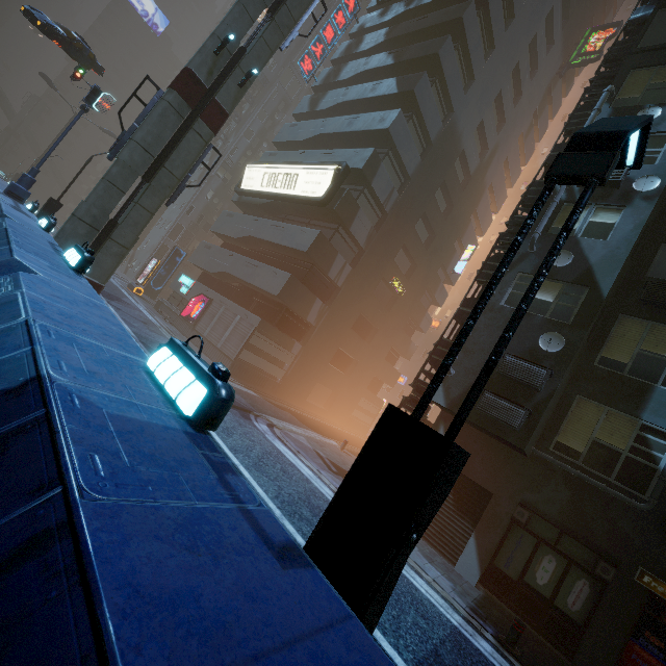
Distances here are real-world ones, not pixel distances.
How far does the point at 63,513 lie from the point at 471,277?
4711 cm

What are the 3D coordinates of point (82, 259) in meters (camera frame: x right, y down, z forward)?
(-4.99, -1.46, 6.64)

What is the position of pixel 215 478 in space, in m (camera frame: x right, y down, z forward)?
(-0.77, 0.96, 2.19)

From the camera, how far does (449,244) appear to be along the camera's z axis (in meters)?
29.0

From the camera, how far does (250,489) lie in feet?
7.64

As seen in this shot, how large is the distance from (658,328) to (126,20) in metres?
118

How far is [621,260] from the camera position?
387 inches

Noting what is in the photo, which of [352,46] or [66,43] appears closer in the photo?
[66,43]

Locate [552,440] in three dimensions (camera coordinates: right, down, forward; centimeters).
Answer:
(663, 326, 1009)

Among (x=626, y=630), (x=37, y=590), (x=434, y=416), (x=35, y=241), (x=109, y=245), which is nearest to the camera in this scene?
(x=37, y=590)

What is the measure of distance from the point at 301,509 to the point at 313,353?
47.9 feet

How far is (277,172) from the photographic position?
75.9 feet

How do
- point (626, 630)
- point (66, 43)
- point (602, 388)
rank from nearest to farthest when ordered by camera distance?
point (626, 630), point (602, 388), point (66, 43)

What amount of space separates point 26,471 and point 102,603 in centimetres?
83

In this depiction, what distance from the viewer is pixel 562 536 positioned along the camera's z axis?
9.28 metres

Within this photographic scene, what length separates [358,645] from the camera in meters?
1.52

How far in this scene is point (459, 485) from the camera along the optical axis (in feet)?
35.9

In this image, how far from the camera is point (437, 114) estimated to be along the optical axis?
2228 cm

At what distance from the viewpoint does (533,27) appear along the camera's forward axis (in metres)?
26.4

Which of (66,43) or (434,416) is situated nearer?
(66,43)

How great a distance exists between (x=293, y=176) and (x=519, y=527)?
2158 centimetres

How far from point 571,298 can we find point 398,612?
31.7ft
